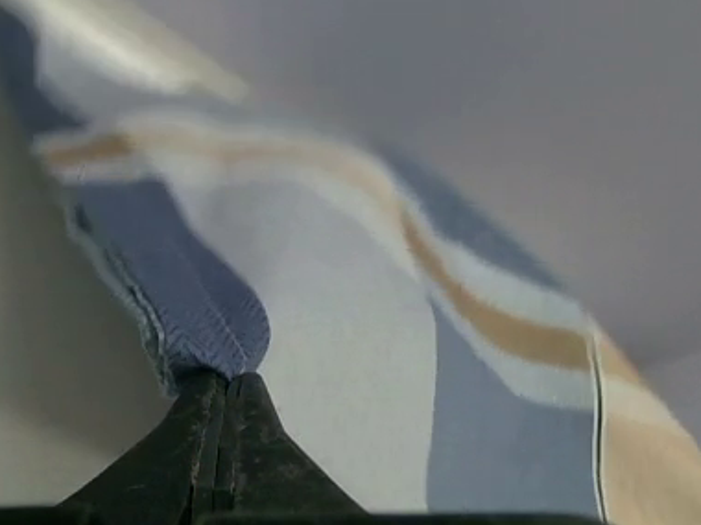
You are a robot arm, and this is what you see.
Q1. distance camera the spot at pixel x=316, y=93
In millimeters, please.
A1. 614 mm

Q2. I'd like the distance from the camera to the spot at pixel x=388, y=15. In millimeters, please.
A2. 551 mm

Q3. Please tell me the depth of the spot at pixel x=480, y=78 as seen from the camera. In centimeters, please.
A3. 60.0 cm

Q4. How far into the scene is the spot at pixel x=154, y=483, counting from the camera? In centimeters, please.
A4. 8.3 cm

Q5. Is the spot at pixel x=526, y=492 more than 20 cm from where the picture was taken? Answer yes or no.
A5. Yes

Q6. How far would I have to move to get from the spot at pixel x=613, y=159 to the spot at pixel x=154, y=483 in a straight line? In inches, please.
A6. 25.9 in

